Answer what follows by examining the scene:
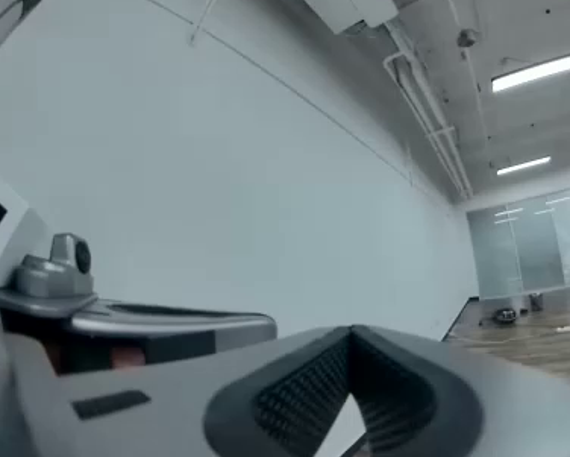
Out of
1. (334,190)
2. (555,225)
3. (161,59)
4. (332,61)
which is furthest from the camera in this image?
(555,225)

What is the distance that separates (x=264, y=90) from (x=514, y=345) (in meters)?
3.285

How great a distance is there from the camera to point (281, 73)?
120.1 cm

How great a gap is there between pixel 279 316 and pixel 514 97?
4.599 meters

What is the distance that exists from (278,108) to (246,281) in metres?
0.874

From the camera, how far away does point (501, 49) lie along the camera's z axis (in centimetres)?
152.2

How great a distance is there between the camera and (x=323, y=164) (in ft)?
4.368

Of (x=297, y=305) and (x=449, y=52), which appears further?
(x=449, y=52)

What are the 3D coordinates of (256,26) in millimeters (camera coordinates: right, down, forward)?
(-246, -1184, 1129)

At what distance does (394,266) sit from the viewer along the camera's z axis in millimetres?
1737

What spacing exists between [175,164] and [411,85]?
2.083 meters

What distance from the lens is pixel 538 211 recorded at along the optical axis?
3.132 metres

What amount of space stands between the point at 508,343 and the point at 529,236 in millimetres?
3629

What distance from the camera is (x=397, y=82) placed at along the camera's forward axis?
1.666 m

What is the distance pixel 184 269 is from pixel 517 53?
405.6cm

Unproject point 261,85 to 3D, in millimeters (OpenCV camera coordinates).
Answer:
(-156, -730, 1097)

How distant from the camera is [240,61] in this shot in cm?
102.3

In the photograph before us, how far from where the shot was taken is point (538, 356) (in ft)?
3.716

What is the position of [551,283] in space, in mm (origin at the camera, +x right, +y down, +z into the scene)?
(5582, 1374, 2765)

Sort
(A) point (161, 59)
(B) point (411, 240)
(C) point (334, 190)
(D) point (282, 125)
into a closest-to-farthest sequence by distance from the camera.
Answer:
(A) point (161, 59), (D) point (282, 125), (C) point (334, 190), (B) point (411, 240)

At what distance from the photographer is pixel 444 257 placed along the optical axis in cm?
301.1

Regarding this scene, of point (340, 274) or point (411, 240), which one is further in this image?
point (411, 240)

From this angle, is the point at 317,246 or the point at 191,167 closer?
the point at 191,167
